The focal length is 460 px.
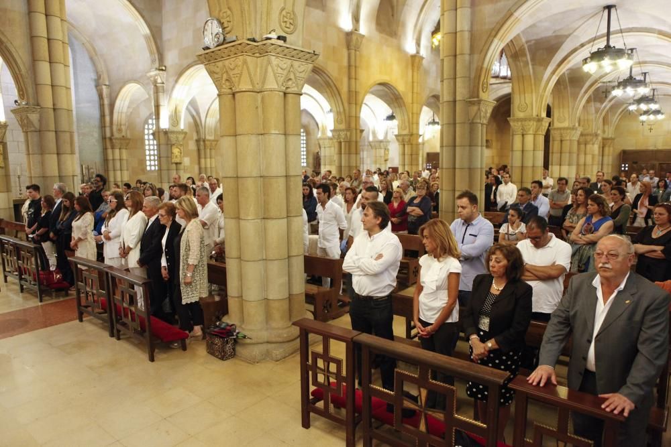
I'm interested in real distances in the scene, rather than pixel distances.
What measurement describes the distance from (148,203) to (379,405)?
3.89 metres

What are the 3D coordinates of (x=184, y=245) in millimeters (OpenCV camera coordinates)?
(-1777, 260, 5402)

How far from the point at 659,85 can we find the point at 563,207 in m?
17.3

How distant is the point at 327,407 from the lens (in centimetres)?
365

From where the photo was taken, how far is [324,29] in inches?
587

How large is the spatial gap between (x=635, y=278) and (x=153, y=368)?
4.55 meters

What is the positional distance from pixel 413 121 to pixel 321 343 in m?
14.9

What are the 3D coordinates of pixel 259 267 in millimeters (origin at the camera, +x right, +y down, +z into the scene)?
(-863, 502, 5211)

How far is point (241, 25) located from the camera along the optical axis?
4.96 m

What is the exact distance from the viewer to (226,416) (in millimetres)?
4023

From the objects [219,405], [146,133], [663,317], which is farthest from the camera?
[146,133]

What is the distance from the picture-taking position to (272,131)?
504 cm

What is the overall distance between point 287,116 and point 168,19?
13053mm

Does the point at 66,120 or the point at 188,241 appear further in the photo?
the point at 66,120

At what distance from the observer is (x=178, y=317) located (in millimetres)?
5922

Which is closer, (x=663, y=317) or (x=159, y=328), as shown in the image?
(x=663, y=317)

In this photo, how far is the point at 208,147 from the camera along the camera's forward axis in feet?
70.6

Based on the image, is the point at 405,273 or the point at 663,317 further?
the point at 405,273

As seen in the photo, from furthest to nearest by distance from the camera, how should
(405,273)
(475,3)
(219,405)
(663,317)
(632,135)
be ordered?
(632,135) → (475,3) → (405,273) → (219,405) → (663,317)

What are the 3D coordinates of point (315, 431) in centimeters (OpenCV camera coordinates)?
(-16, 171, 379)

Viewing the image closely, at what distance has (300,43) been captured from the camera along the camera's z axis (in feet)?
17.6

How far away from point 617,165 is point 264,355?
92.2ft

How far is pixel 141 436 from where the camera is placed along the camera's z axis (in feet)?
12.3
